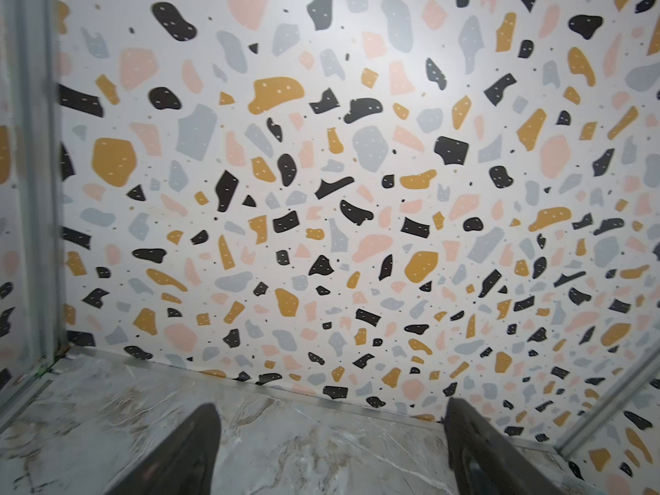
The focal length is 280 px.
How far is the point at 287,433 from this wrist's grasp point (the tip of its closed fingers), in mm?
481

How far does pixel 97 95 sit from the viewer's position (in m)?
0.37

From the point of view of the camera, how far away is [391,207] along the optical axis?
18.13 inches

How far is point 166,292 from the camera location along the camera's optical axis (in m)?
0.48

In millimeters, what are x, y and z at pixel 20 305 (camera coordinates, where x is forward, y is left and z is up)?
(421, 466, -81)

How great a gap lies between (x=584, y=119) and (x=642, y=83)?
3.46 inches

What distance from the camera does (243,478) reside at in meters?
0.41

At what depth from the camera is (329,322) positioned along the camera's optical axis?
537 millimetres

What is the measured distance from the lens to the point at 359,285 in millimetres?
510

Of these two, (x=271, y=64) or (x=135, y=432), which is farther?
(x=135, y=432)

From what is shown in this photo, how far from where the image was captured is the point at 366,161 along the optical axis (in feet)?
1.41

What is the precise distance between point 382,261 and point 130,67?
0.43 meters

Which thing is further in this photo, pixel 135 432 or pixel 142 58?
pixel 135 432

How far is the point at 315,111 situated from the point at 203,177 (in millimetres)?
186

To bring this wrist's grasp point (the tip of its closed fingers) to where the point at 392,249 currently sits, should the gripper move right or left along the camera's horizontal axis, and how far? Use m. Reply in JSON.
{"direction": "right", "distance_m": 0.110}

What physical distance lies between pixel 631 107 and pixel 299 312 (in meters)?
0.62

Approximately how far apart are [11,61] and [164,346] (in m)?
0.42

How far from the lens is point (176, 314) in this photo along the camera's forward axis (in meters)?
0.50

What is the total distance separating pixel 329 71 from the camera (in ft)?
1.25

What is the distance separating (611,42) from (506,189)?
217 millimetres

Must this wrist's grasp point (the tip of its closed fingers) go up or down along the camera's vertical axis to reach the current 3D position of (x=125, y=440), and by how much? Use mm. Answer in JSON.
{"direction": "down", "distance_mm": 209}

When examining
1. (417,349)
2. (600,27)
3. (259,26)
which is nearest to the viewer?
(259,26)

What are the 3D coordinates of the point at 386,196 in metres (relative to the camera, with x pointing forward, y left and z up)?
(0.452, -0.092, 0.075)

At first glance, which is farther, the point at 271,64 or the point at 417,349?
the point at 417,349

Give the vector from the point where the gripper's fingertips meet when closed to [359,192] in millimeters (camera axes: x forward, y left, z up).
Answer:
(355, -46, 135)

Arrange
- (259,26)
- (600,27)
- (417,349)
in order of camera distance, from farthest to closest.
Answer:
(417,349) > (600,27) > (259,26)

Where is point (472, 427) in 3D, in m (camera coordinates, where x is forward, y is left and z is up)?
(0.074, -0.040, -0.047)
